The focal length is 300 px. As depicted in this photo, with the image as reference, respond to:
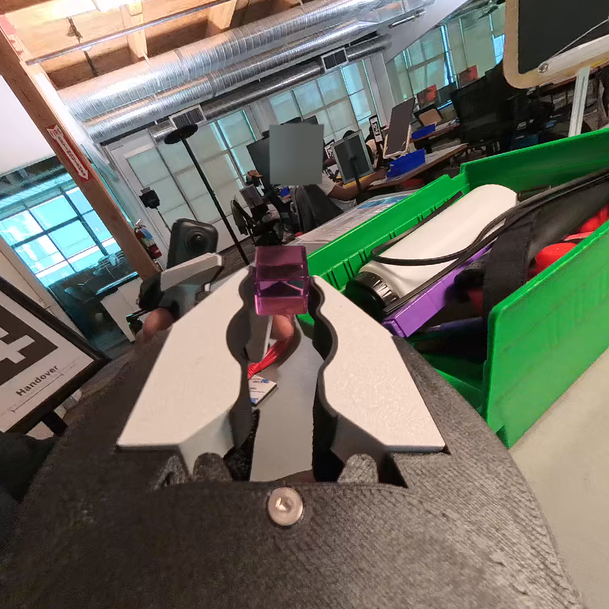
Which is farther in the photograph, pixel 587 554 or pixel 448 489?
pixel 587 554

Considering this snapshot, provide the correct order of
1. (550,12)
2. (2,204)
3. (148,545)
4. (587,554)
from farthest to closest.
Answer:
(2,204) > (550,12) > (587,554) > (148,545)

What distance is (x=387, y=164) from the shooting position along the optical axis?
2.764 metres

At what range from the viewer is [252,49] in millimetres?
4362

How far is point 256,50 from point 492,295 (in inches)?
227.19

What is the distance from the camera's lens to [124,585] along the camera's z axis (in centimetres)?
4.1

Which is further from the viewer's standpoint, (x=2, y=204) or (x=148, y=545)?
(x=2, y=204)

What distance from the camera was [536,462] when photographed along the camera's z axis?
0.168 m

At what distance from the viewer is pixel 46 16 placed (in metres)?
2.219

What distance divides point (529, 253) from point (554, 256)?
15 mm

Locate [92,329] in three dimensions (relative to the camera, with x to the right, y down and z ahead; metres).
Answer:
(-3.217, 0.370, 4.292)

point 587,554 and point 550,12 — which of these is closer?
point 587,554

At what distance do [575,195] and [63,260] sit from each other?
5.893 metres

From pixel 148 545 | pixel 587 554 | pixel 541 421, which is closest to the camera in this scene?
pixel 148 545

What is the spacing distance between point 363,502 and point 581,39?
62.3 centimetres

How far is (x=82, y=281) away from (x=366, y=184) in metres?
4.403

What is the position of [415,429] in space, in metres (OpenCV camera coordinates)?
(0.025, 0.029, 0.070)

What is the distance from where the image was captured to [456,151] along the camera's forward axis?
247.3 cm

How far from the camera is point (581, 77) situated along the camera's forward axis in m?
0.435

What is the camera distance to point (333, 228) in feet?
2.694

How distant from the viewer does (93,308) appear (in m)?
4.255

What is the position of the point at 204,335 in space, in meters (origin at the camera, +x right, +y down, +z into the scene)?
(-0.032, 0.010, 0.091)

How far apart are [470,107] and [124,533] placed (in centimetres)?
445.2
